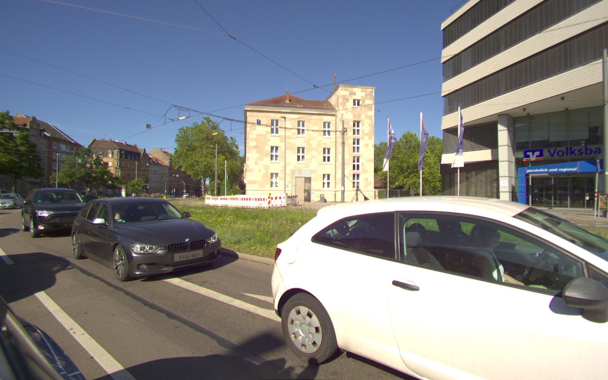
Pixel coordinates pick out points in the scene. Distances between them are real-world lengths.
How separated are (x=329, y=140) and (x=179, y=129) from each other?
38.7 meters

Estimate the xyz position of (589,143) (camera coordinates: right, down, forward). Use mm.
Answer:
(26684, -4039, 29037)

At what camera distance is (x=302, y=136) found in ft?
141

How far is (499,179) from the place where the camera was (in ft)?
102

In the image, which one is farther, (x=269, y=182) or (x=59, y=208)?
(x=269, y=182)

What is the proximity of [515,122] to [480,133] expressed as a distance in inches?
122

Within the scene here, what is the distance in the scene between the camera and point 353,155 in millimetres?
42527

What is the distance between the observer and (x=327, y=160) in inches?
1843

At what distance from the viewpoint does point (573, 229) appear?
1780mm

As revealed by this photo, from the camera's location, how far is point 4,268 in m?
6.50

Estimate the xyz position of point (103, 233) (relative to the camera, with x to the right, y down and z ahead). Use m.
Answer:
(-3.64, 0.81, 5.87)

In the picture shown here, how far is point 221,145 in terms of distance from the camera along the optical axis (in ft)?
228

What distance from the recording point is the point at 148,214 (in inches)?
291

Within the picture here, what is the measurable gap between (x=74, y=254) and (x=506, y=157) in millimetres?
31877

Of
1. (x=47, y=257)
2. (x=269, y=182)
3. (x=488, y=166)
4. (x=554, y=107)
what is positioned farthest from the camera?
(x=269, y=182)

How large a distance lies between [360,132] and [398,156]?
25156 mm

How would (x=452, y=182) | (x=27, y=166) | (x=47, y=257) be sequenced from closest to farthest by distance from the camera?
(x=47, y=257) → (x=452, y=182) → (x=27, y=166)

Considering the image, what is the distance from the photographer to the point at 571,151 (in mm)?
26565

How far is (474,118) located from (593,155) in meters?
10.0

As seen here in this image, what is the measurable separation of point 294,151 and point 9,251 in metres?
35.5

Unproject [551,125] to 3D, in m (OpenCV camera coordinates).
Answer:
(22.21, -5.41, 27.86)

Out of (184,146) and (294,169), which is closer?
(294,169)

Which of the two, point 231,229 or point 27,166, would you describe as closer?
point 231,229
